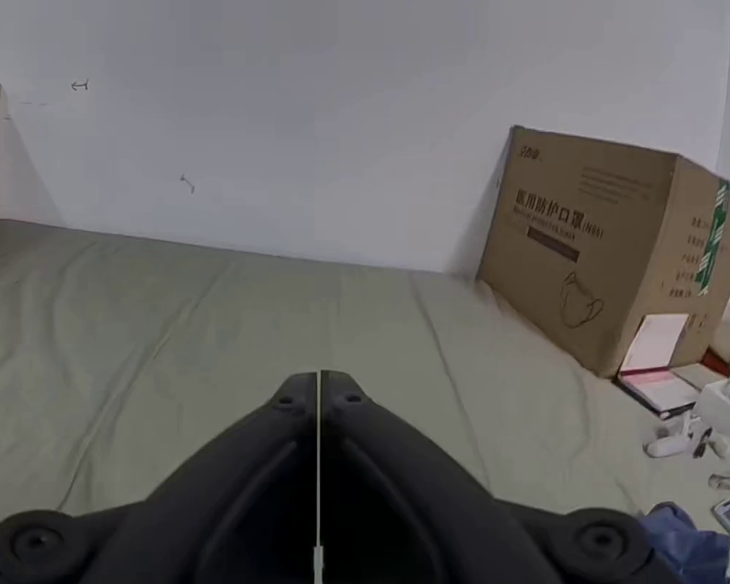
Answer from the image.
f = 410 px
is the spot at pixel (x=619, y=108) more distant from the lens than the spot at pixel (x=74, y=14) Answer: Yes
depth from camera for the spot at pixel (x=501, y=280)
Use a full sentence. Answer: The depth at the spot at pixel (x=501, y=280) is 1.224 m.
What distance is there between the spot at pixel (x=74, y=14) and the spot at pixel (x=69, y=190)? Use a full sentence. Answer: The straight-line distance between the spot at pixel (x=74, y=14) and the spot at pixel (x=69, y=190) is 0.479 m.
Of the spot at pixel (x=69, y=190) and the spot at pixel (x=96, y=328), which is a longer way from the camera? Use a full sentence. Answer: Of the spot at pixel (x=69, y=190) and the spot at pixel (x=96, y=328), the more distant from the viewpoint is the spot at pixel (x=69, y=190).
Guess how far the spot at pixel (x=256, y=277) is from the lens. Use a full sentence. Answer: The range from the camera to the spot at pixel (x=256, y=277) is 0.936 m.
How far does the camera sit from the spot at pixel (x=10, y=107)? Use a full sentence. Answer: The spot at pixel (x=10, y=107) is at a depth of 0.733 m.
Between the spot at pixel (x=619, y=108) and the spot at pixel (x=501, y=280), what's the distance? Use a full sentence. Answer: The vector from the spot at pixel (x=619, y=108) to the spot at pixel (x=501, y=280) has a length of 0.804 m.
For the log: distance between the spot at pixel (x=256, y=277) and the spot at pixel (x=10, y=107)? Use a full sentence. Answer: The distance separating the spot at pixel (x=256, y=277) and the spot at pixel (x=10, y=107) is roughly 0.836 m.
